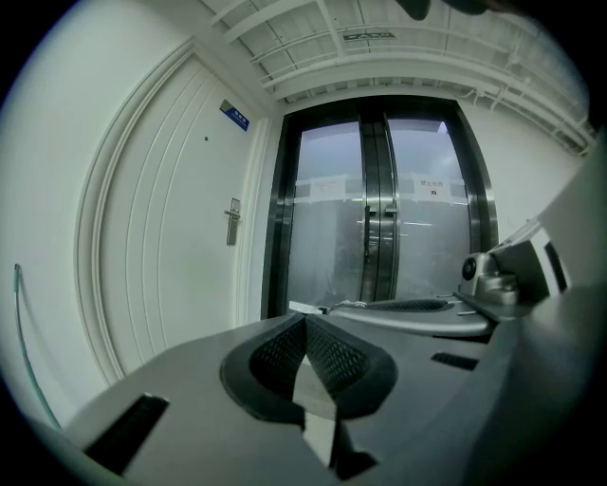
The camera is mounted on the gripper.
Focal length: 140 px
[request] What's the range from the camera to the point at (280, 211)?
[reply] 1276 millimeters
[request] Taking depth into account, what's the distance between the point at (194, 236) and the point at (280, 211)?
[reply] 760 millimeters
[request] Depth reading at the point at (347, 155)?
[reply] 1112 millimeters
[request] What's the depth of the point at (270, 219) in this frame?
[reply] 1209 millimeters
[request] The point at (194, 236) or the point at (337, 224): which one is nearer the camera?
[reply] the point at (194, 236)
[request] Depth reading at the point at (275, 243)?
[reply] 1226 millimeters
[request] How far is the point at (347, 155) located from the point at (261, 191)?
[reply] 806 millimeters
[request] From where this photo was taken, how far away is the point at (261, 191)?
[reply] 1095 millimeters
